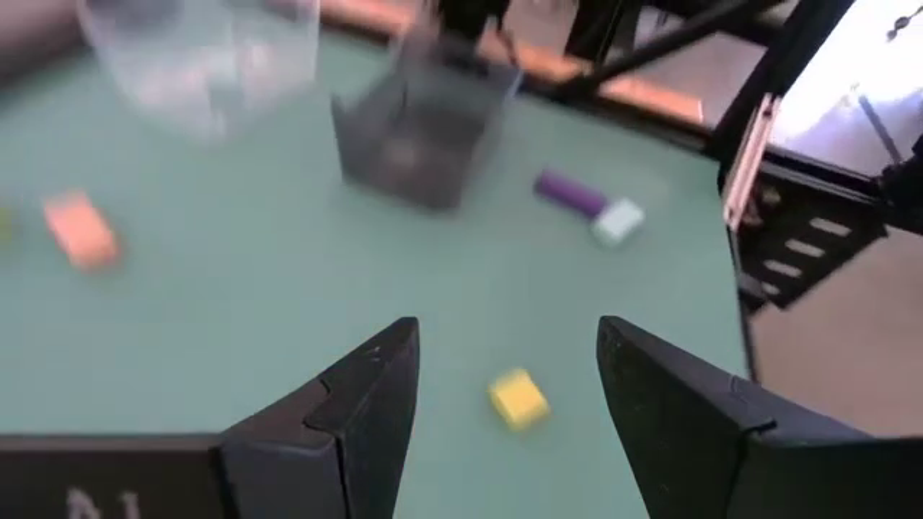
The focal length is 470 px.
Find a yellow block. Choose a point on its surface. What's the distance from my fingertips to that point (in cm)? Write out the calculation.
Where the fingertips would meet: pixel (508, 345), depth ~ 11.0 cm
Yellow block: pixel (521, 404), depth ~ 32.3 cm
Forward = object depth - fingertip depth = 32.3 - 11.0 = 21.3 cm
Right of the fingertips ~ 2.9 cm
Down from the fingertips ~ 7.8 cm
Distance = sqrt(forward**2 + right**2 + down**2) = sqrt(21.3**2 + 2.9**2 + 7.8**2) = 22.9 cm
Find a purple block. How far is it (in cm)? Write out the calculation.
Location: (563, 189)
Opposite edges: (538, 178), (603, 209)
Size in the image = sqrt((603 - 538)**2 + (209 - 178)**2) = 72 px
Real size ~ 7.4 cm
Depth = focal length * real size / size in the image = 470 * 7.4 / 72 = 48.3 cm
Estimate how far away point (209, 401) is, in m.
0.305
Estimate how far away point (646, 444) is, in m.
0.083
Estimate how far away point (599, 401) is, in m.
0.355
